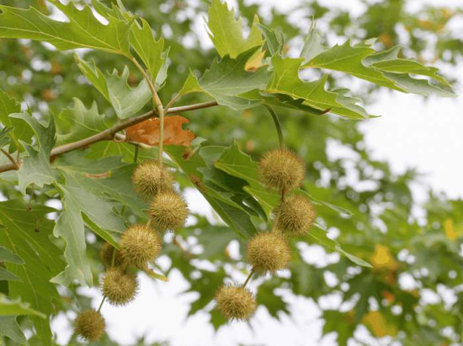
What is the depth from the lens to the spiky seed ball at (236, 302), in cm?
78.1
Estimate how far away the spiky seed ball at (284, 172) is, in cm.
80.4
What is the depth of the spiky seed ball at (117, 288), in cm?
77.6
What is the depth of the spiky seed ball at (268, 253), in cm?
77.8
